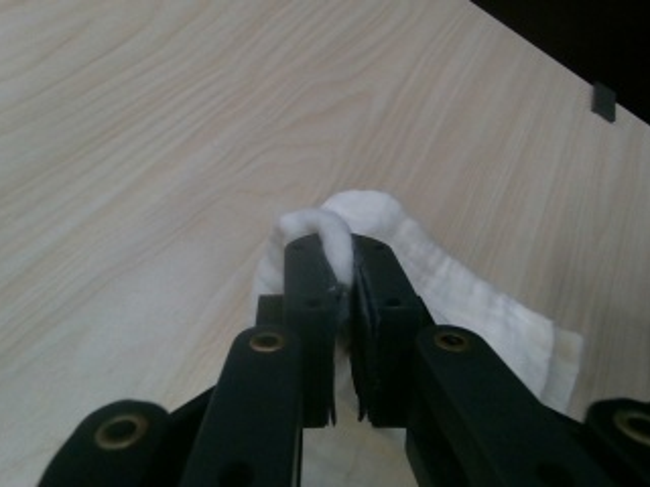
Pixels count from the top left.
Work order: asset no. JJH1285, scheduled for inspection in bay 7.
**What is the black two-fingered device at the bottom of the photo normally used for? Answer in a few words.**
Gripping and picking up objects

**Roughly how far is the surface at x=565, y=102 from the cloth at pixel x=431, y=274 in the actual scene, in millimetres?**
243

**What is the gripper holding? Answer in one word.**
Cloth

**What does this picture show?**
A black two-fingered gripper is pinching a white cloth over a light wood-grain surface.

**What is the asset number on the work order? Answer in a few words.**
JJH1285

